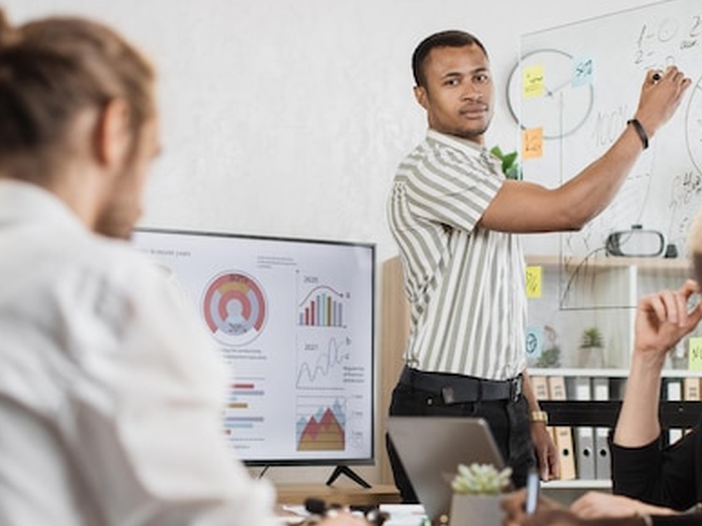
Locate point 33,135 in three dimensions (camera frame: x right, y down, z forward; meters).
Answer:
(-0.30, -0.12, 1.29)

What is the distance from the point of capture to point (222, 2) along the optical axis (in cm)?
520

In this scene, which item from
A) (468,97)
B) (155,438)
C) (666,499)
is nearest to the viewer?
(155,438)

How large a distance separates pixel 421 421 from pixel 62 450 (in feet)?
3.24

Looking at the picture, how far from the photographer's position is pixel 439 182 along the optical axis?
3471 mm

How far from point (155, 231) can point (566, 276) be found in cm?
137

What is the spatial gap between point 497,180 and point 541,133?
0.96 m

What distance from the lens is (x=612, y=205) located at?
13.5ft

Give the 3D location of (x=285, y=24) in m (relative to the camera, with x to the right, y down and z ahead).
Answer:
(-0.25, -0.93, 5.23)

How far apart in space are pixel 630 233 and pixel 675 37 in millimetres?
601

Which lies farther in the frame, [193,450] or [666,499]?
[666,499]

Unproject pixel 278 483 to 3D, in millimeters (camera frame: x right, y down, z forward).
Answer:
(-269, 817, 4938)

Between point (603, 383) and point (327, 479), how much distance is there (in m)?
1.15

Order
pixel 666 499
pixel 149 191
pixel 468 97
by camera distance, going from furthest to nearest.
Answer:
pixel 149 191
pixel 468 97
pixel 666 499

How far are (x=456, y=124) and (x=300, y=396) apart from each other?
134cm

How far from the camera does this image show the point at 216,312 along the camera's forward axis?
453 cm

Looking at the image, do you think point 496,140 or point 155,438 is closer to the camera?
point 155,438

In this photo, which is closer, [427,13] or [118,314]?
[118,314]

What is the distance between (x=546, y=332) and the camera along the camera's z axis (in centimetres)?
442

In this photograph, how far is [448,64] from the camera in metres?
3.75

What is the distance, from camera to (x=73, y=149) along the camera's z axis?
1.30 meters

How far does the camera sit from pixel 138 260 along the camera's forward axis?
121 cm

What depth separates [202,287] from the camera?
452cm
